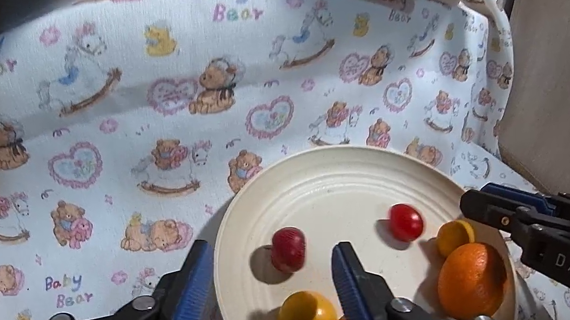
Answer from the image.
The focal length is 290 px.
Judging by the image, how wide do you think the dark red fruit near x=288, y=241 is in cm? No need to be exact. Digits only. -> 2
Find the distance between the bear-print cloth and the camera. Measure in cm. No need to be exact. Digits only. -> 15
